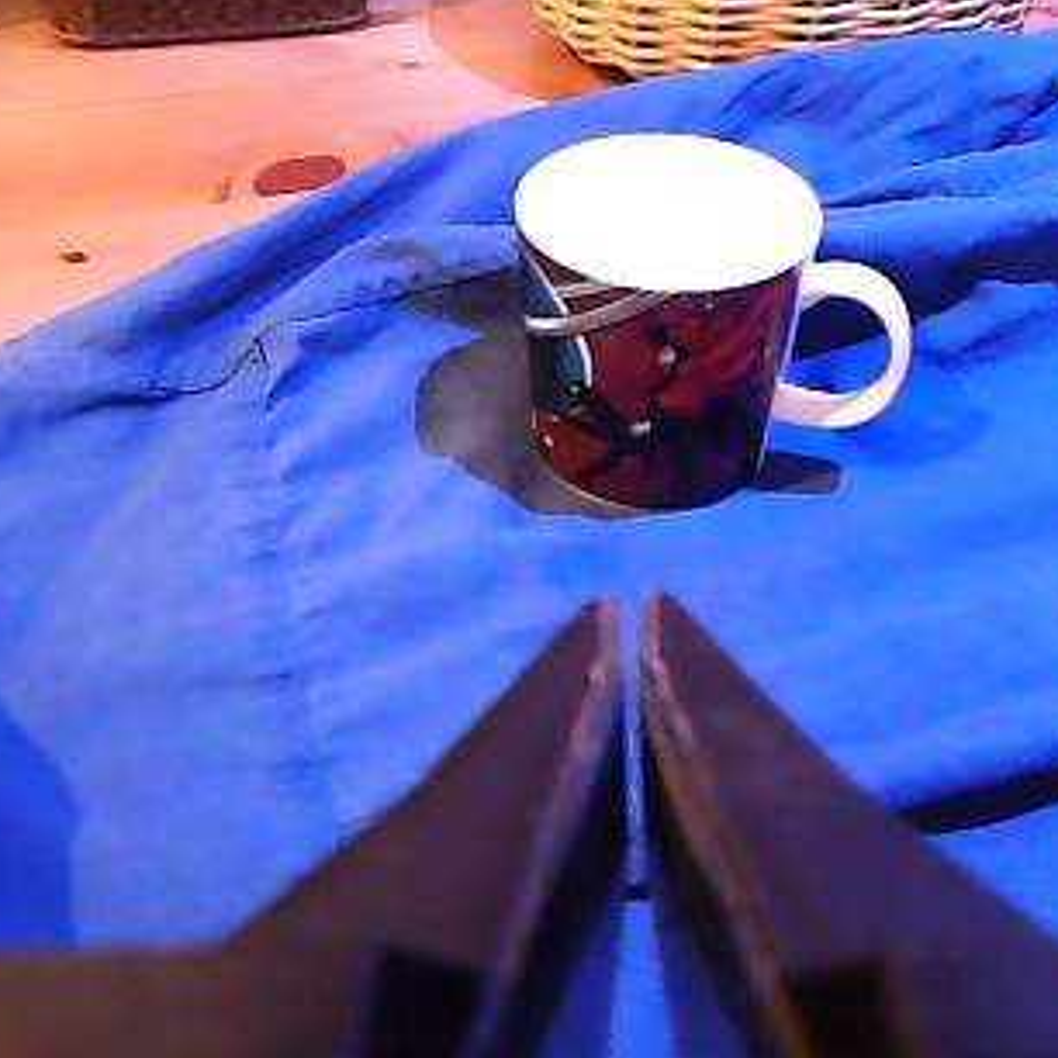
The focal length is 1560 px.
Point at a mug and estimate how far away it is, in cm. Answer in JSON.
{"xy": [672, 271], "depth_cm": 39.0}
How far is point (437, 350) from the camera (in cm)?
47.7
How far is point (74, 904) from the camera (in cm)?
31.3
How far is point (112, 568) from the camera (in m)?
0.394
